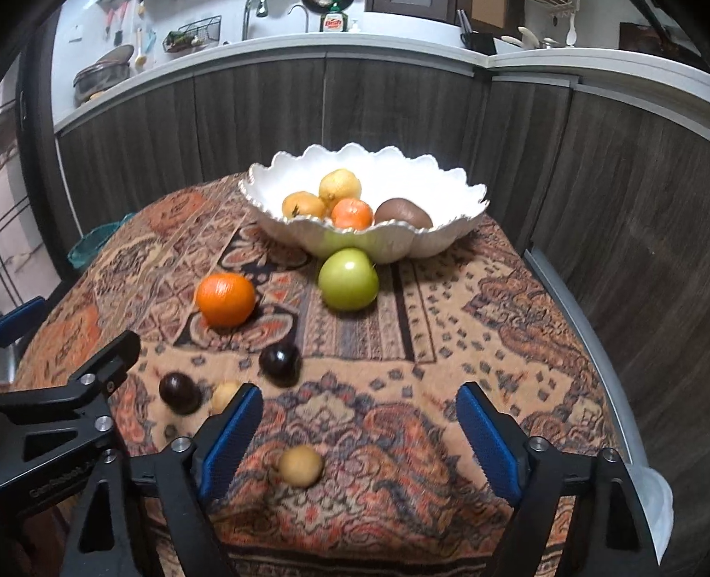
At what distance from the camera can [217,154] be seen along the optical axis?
29.26 inches

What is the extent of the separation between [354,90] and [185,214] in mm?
556

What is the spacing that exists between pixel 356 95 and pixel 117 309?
728 millimetres

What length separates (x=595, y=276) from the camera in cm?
29.2

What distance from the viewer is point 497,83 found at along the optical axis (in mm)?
518

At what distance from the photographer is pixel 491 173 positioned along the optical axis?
0.618 m

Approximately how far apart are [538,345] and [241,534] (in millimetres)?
255

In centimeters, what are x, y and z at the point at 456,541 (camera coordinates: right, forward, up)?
(5.2, 9.5, -12.9)

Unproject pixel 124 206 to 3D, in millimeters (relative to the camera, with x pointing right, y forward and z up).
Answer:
(-926, 829, 349)

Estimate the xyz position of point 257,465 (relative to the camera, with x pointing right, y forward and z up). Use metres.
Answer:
(-0.055, 0.129, -0.098)

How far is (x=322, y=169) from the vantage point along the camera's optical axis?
1.328ft

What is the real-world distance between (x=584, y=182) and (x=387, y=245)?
35.1cm

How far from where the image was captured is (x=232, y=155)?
0.748 metres

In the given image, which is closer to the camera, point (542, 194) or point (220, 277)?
point (220, 277)

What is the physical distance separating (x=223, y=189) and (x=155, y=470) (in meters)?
0.474

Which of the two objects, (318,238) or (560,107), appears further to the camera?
(560,107)

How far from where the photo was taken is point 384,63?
1.882 ft

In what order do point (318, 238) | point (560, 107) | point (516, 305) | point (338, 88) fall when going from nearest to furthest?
point (318, 238) → point (516, 305) → point (560, 107) → point (338, 88)

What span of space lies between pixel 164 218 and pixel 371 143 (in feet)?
1.919

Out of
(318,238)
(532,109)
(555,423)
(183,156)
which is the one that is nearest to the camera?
(555,423)

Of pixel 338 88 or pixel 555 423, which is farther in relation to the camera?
pixel 338 88

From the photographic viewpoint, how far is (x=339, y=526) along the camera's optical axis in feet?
0.348

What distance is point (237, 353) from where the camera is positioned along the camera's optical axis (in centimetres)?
18.9
